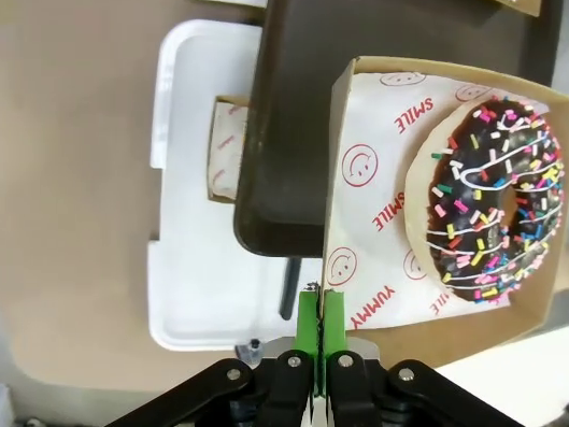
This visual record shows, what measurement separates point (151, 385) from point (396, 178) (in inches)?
23.81

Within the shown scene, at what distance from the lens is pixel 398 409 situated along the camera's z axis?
0.09 metres

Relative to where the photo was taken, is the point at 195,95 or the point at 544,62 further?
the point at 195,95

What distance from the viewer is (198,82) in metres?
0.44

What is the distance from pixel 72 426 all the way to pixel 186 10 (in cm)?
210.8

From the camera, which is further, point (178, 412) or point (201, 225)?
point (201, 225)

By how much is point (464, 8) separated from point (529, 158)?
21.1 cm

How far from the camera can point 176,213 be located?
0.49 meters

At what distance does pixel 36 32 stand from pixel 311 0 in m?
0.36

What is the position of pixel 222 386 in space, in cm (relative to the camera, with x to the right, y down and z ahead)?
(-1.6, 4.4, 9.1)

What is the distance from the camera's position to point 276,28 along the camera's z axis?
0.813 ft

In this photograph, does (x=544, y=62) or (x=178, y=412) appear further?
(x=544, y=62)

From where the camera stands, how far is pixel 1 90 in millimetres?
388

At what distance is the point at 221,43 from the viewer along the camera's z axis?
426 mm

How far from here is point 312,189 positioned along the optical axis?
0.30m

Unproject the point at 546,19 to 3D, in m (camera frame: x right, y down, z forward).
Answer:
(0.255, -0.189, 0.286)

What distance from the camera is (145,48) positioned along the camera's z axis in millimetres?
421
